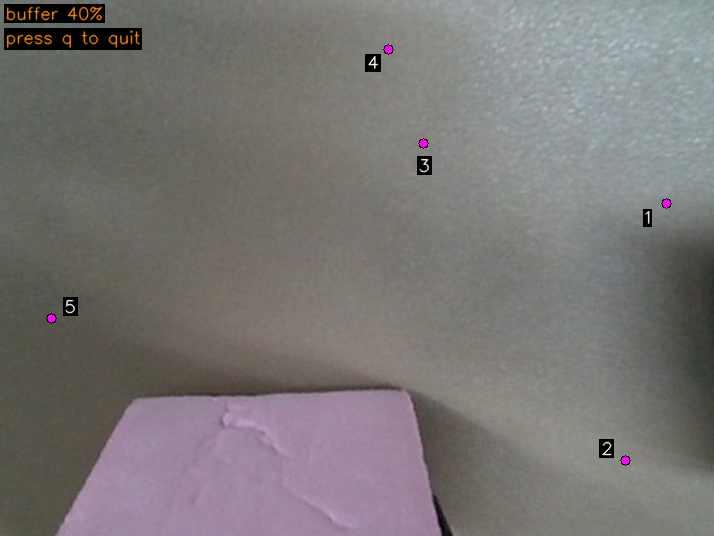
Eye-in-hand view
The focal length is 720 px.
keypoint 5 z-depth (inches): 6.2
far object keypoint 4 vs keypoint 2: keypoint 2
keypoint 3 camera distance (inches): 5.8
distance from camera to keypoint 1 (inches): 6.0
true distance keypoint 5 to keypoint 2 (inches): 5.3
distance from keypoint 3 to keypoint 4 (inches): 0.8
